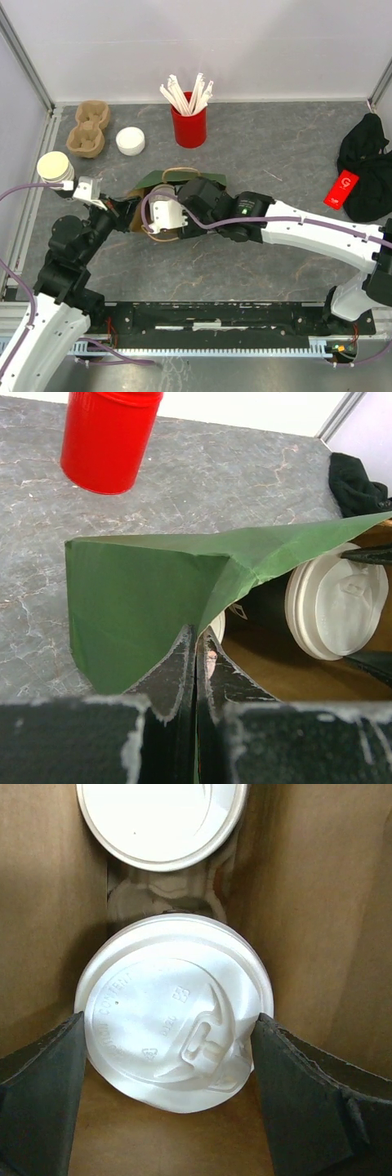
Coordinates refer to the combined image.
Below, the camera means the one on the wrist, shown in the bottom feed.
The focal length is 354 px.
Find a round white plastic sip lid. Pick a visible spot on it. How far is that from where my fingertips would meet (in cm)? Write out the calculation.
Where the fingertips would meet: pixel (169, 1020), depth: about 15.0 cm
Round white plastic sip lid: pixel (176, 1008), depth: about 14.5 cm
Ahead = object depth - fingertip depth = 14.5 - 15.0 = -0.5 cm
Right of the fingertips: about 0.3 cm
Down from the fingertips: about -0.6 cm
Distance = sqrt(ahead^2 + right^2 + down^2) = sqrt((-0.5)^2 + 0.3^2 + (-0.6)^2) = 0.8 cm
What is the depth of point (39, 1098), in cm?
9.0
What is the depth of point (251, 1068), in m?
0.149
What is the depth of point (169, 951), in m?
0.136
